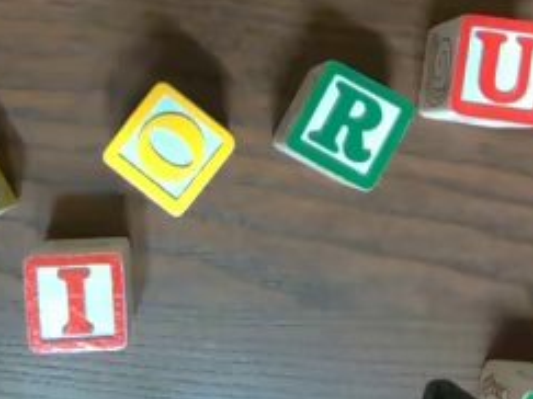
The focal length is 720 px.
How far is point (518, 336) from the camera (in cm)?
24.5
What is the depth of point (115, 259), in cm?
21.3
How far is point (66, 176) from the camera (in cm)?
24.1
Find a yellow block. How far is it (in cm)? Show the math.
Pixel: (172, 147)
Edges: (129, 117), (209, 179)
Size in pixels = √((209 - 129)² + (179 - 117)²) = 101 px
Real size ≈ 3.0 cm
Distance from the camera = focal length × real size / size in pixels = 720 × 3.0 / 101 = 21.4 cm
